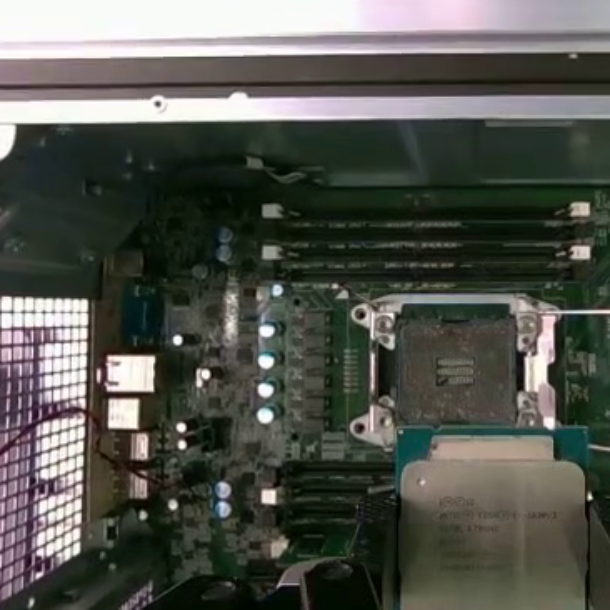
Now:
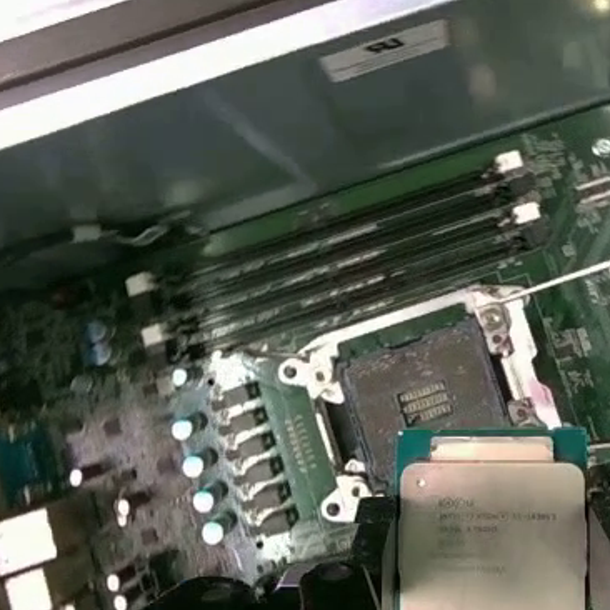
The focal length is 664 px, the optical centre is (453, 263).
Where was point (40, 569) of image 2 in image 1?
[137, 398]
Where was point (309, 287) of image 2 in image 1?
[395, 254]
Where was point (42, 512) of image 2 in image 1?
[151, 357]
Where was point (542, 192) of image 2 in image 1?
[596, 240]
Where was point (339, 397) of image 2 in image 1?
[391, 345]
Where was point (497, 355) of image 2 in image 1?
[522, 353]
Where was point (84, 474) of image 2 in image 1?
[183, 339]
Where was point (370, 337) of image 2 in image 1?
[429, 307]
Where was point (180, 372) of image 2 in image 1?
[278, 287]
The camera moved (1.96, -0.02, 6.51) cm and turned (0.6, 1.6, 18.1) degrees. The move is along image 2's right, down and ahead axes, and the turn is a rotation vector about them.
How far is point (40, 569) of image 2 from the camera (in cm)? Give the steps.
Match in image 1: (137, 398)
Lens distortion: too large to triangulate
Depth ≈ 23.1 cm
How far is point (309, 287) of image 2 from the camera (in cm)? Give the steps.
Match in image 1: (395, 254)
Lens distortion: small
Without the rotation = (395, 254) rotated by (-0.6, -1.6, -18.1) degrees = (378, 282)
Shift in x = 378 − 309 = 69 px
Pixels from centre = 378 − 453 = -75 px
Depth = (focal length × move right − pixels from centre × move ahead) ÷ shift = (664 × 1.96 − (-75) × 6.51) ÷ 69 = (1301.44 − (-488.25)) ÷ 69 = 1789.69 ÷ 69 = 25.9 cm
